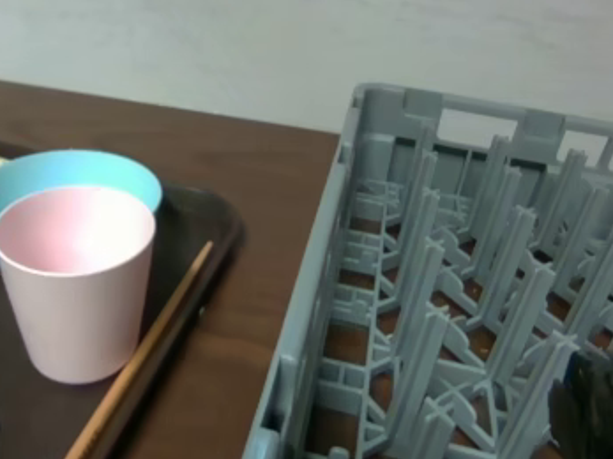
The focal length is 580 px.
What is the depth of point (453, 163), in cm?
48.5
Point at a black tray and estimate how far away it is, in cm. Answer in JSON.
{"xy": [48, 408], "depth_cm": 28.0}
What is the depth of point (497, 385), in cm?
31.2
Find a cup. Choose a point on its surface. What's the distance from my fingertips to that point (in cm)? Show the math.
Where the fingertips would meet: at (264, 405), depth ≈ 9.5 cm
Cup: at (71, 233), depth ≈ 30.5 cm
Forward = object depth - fingertip depth = 30.5 - 9.5 = 21.0 cm
Right of the fingertips ≈ -10.3 cm
Down from the fingertips ≈ -1.4 cm
Straight-line distance = √(forward² + right² + down²) = √(21.0² + (-10.3)² + (-1.4)²) = 23.4 cm
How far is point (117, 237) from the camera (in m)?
0.295
